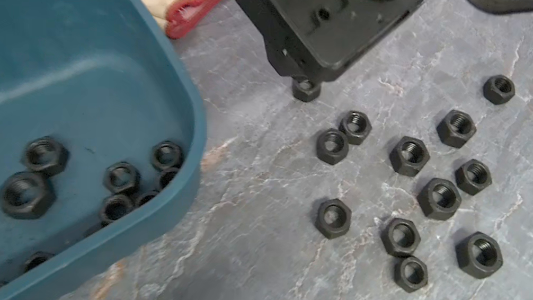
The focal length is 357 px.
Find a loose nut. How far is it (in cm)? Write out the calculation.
Location: (410, 156)
Edge pixels: (396, 171), (422, 141)
Size in pixels = sqrt((422 - 396)^2 + (171 - 141)^2) = 40 px
Actual size: about 2.8 cm
Distance = focal length * actual size / size in pixels = 357 * 2.8 / 40 = 25.0 cm
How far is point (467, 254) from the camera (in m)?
0.23
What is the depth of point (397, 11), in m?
0.13
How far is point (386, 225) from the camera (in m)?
0.24
